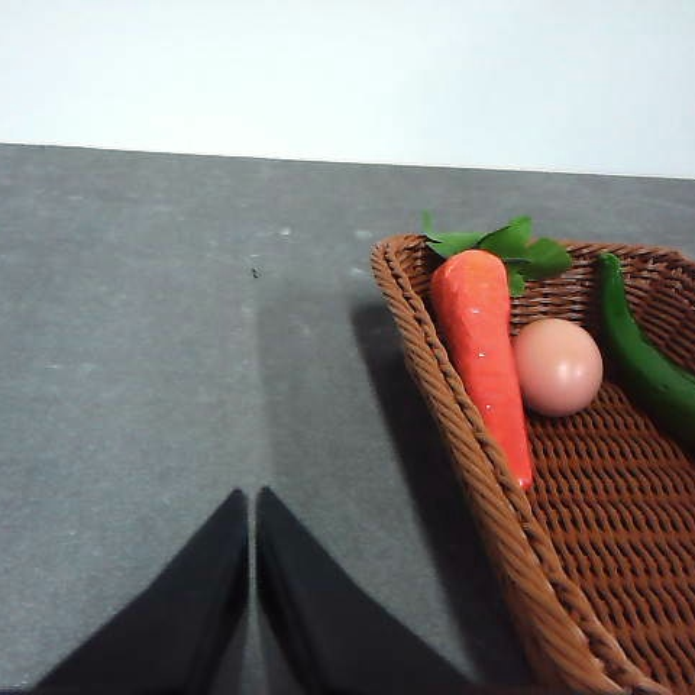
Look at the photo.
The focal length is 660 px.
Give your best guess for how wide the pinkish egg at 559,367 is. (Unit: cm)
4.1 centimeters

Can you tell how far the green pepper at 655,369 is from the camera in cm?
33.5 centimeters

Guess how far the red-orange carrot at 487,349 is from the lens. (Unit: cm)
31.5 centimeters

